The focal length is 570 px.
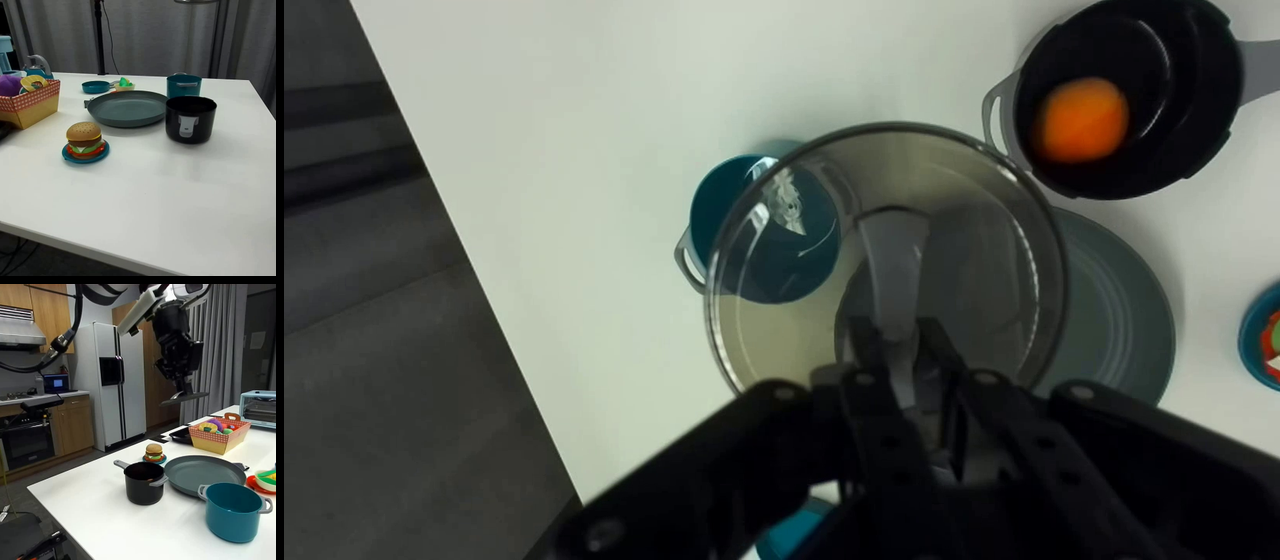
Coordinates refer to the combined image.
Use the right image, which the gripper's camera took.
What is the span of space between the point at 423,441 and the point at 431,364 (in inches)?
6.27

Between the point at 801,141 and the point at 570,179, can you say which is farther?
the point at 570,179

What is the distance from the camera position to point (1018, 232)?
193 mm

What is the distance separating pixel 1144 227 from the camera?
16.62 inches

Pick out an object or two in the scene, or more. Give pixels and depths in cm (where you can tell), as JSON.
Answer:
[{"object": "see-through lid", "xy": [895, 258]}, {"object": "blue pot", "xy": [712, 202], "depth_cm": 44.0}]

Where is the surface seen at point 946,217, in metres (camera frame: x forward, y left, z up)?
(0.191, -0.054, 0.022)

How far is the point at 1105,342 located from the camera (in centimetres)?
45.3

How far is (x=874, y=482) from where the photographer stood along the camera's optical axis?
3.46 inches

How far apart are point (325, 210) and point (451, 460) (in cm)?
56.4

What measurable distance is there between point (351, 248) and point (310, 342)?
17.3cm

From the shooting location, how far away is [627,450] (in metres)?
0.66

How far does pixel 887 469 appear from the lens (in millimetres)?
90

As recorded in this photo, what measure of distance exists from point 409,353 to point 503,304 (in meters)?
0.68

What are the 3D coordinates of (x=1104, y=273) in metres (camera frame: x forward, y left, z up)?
(0.430, -0.239, 0.007)

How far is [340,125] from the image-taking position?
1.02 meters

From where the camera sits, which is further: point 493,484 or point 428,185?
point 493,484

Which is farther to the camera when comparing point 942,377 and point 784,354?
point 784,354

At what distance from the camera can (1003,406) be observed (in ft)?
0.38
